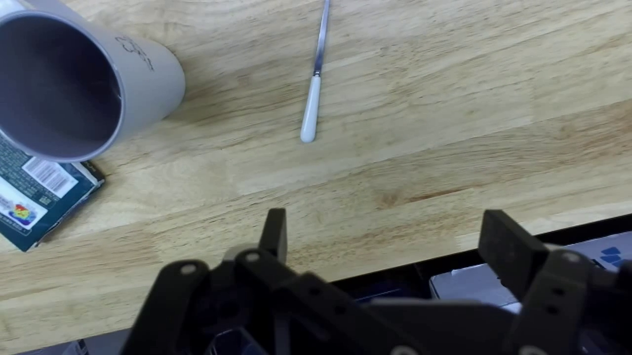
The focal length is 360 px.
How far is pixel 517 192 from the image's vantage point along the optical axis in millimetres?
365

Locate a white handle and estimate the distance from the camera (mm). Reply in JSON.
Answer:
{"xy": [310, 109], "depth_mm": 329}

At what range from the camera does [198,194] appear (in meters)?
0.362

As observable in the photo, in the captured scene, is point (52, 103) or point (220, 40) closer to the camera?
point (52, 103)

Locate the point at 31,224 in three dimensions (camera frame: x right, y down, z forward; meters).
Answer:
(-0.267, 0.042, 0.340)

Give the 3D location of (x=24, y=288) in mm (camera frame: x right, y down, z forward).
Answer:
(-320, 120, 397)

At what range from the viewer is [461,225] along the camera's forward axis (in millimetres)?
376

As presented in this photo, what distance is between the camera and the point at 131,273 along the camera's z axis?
39.1cm

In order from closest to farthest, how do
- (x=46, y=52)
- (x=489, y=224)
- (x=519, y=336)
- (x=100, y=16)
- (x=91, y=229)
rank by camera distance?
(x=519, y=336), (x=489, y=224), (x=46, y=52), (x=100, y=16), (x=91, y=229)

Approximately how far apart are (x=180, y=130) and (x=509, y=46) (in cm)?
30.8

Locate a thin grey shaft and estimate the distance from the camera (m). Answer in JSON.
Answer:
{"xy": [322, 36], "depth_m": 0.314}

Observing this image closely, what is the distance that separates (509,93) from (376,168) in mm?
138

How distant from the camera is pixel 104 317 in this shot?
0.409 metres

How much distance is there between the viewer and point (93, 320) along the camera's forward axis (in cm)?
41.1

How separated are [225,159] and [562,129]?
322 millimetres

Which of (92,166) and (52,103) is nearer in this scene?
(52,103)

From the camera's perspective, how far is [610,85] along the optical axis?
1.087 ft

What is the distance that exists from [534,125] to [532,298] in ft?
1.004

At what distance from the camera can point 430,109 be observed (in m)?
0.337
